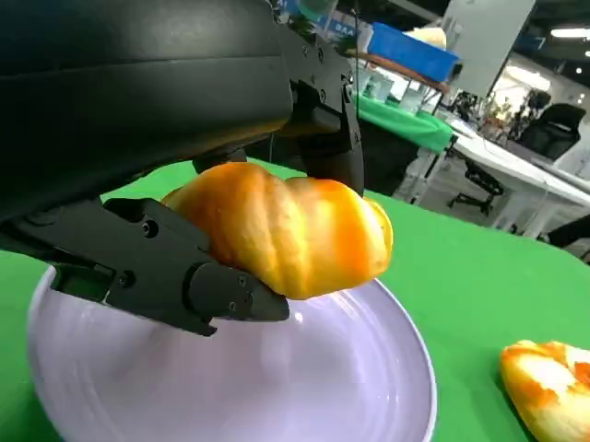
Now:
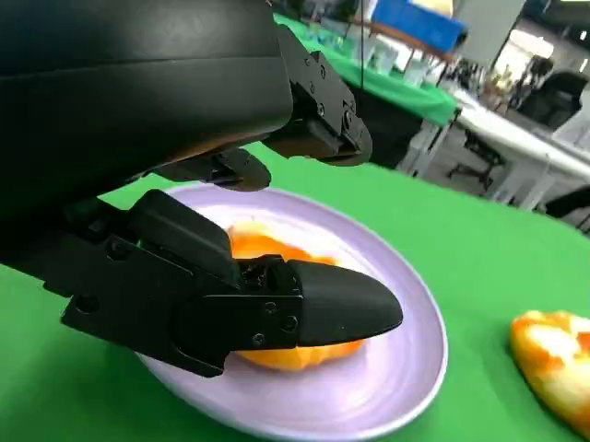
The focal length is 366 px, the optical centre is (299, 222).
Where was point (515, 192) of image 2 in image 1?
[516, 221]
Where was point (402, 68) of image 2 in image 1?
[398, 98]
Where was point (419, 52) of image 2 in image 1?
[416, 84]
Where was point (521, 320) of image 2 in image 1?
[511, 349]
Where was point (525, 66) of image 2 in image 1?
[524, 99]
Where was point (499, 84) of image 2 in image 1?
[498, 116]
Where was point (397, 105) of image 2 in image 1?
[393, 133]
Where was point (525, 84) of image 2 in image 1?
[523, 116]
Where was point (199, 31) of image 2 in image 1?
on the gripper
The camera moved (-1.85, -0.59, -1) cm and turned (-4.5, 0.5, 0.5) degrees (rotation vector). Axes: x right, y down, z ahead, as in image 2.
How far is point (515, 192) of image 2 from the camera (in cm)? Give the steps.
In image 1: (516, 221)
Lens distortion: small
Without the rotation = (516, 221) rotated by (4.5, -0.5, -0.5) degrees = (512, 190)
Parallax in x = 512 - 515 = -3 px, too small to triangulate
Estimated depth ≈ 115.5 cm
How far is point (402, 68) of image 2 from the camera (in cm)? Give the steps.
In image 1: (398, 98)
Lens distortion: small
Without the rotation = (398, 98) rotated by (4.5, -0.5, -0.5) degrees = (396, 64)
Parallax in x = 396 - 402 = -6 px, too small to triangulate
Estimated depth ≈ 93.9 cm
